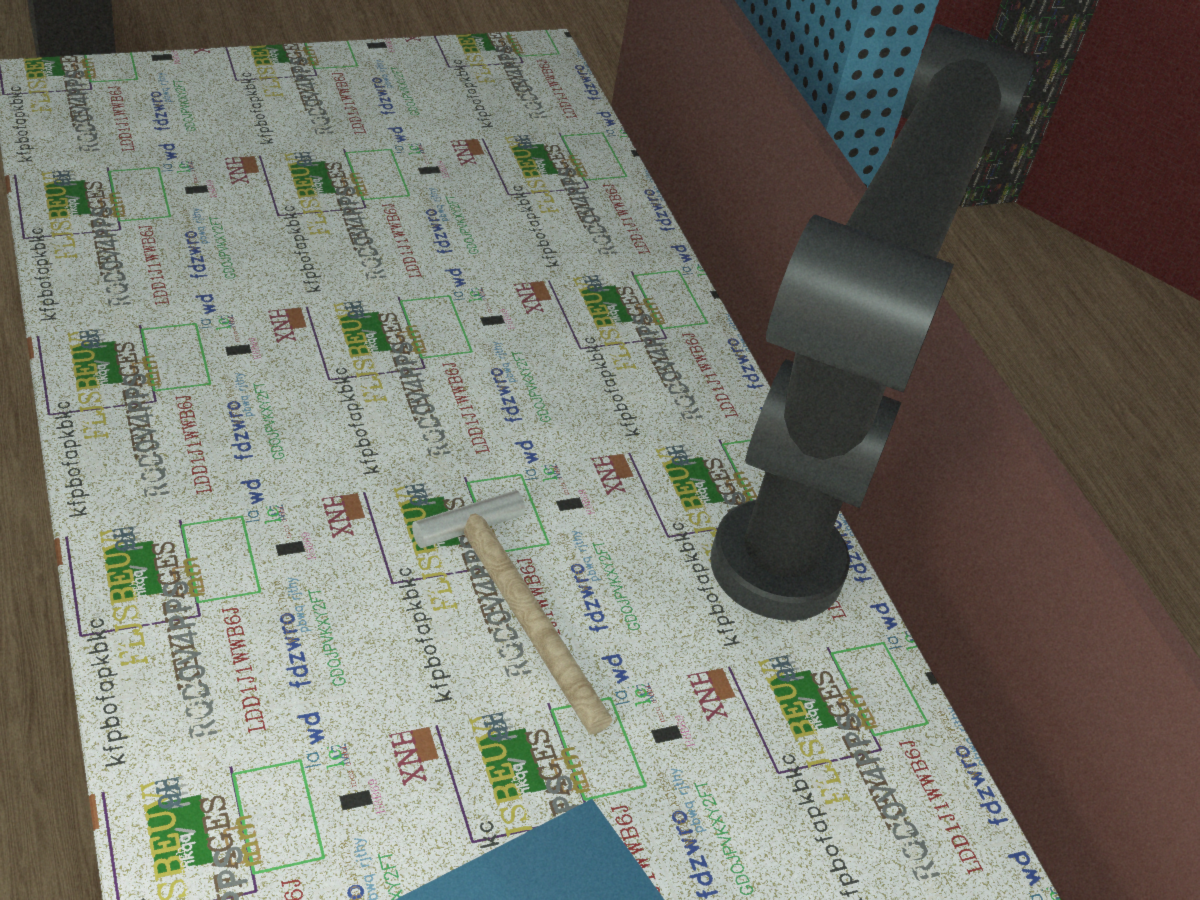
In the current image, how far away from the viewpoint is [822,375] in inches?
48.69

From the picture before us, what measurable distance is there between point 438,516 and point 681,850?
0.402 metres

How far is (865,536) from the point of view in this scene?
1.789 m

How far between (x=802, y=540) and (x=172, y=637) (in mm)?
583

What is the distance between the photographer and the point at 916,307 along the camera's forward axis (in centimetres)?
113.5

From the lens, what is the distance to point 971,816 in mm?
1395

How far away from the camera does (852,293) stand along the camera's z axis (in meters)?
1.143

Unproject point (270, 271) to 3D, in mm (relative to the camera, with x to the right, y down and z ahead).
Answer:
(-371, -201, 1770)

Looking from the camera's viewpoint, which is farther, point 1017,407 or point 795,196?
point 795,196

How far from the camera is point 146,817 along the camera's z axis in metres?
1.281

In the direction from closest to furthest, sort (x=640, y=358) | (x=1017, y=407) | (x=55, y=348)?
(x=1017, y=407) < (x=55, y=348) < (x=640, y=358)

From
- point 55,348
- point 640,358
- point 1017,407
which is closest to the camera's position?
point 1017,407

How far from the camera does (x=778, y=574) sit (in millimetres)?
1513

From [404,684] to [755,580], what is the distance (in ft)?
1.146

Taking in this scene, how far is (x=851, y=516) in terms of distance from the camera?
5.952 feet

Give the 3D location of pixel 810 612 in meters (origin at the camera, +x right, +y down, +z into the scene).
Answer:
(0.203, 0.157, 1.516)

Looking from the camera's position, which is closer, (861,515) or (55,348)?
(55,348)

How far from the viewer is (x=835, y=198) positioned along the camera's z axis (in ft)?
5.726

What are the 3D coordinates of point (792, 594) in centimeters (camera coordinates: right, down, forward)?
(18.4, 13.8, 150.0)

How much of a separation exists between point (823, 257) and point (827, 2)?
2.810 feet

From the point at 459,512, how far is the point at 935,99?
60.6cm

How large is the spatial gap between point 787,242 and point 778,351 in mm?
141

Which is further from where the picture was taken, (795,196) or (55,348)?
(795,196)
